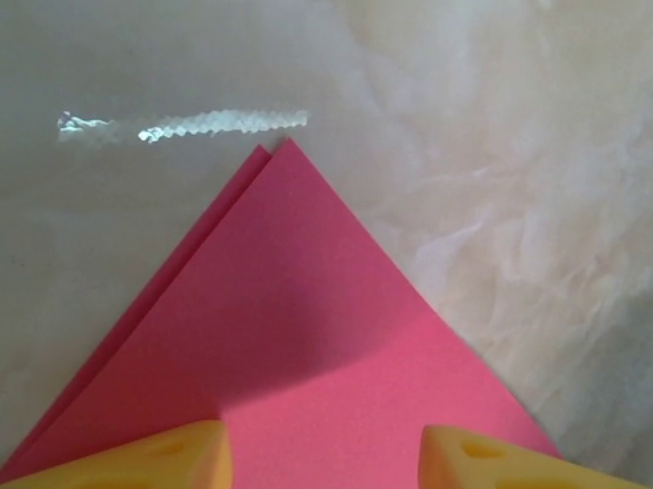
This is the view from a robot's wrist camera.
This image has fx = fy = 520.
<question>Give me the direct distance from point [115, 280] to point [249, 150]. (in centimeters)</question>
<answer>around 2.8 cm</answer>
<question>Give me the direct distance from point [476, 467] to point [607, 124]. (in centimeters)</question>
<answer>around 10.9 cm</answer>
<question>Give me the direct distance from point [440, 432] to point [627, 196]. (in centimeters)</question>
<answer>around 11.4 cm</answer>
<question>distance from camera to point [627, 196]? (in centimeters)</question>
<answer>around 15.9 cm</answer>
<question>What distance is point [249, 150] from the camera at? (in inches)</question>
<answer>around 3.2 in</answer>
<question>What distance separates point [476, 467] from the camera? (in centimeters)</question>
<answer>around 7.2 cm</answer>
